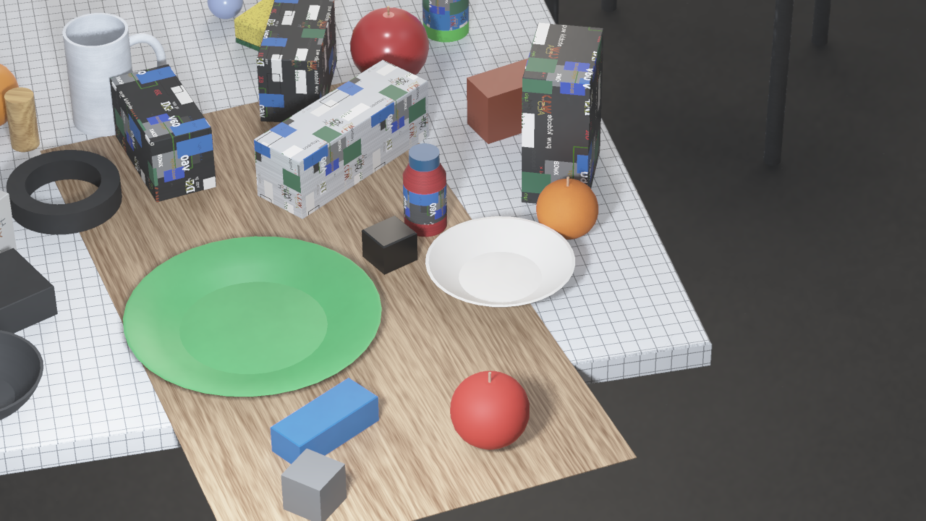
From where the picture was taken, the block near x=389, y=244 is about 2.44 m away.
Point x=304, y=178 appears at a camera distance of 2.50 m.
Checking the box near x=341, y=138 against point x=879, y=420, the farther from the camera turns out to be point x=879, y=420.
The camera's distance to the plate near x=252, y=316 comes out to 2.40 m.
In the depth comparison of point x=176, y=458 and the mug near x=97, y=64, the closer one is the mug near x=97, y=64.
